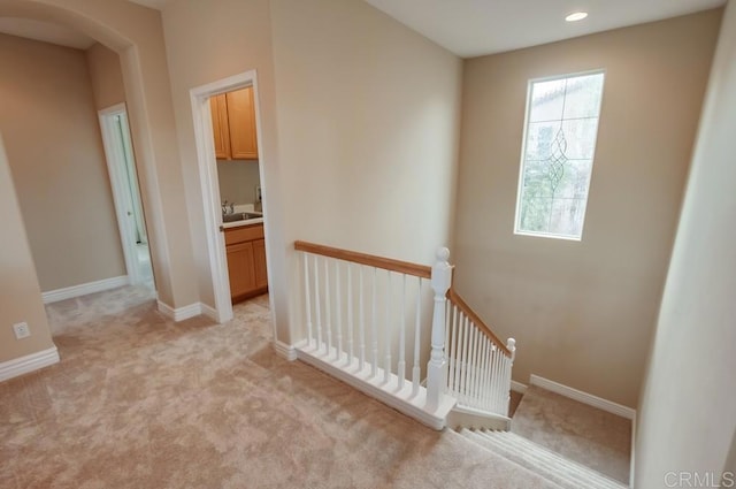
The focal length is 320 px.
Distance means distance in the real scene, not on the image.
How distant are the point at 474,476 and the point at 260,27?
9.21 feet

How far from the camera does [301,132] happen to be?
2.25 metres

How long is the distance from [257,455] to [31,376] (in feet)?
6.27

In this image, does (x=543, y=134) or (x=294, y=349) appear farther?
(x=543, y=134)

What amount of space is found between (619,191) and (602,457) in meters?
2.69

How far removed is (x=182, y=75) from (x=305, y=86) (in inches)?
50.4

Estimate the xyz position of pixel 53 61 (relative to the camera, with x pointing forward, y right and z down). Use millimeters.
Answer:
(3363, -3256, -1893)

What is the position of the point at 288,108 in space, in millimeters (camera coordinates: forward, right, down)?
(2145, -528, -896)

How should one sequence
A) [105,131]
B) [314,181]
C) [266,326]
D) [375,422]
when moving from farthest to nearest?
[105,131], [266,326], [314,181], [375,422]

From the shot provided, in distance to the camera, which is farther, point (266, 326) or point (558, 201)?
point (558, 201)

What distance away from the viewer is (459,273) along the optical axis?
4.75 m

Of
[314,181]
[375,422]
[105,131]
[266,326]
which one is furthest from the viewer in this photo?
[105,131]

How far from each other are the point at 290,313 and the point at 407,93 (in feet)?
7.64

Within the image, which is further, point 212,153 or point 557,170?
point 557,170

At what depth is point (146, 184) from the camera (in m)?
3.04

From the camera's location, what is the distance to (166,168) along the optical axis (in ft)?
9.59

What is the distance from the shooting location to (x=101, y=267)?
3.98m

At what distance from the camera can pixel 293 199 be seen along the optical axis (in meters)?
2.29

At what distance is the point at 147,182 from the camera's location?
3016 millimetres

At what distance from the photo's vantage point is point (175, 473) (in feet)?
5.22

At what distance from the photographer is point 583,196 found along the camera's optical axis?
3654 mm

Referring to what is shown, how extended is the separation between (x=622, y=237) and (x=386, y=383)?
302 cm

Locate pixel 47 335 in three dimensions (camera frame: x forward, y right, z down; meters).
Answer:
(2.43, -2.40, 0.68)
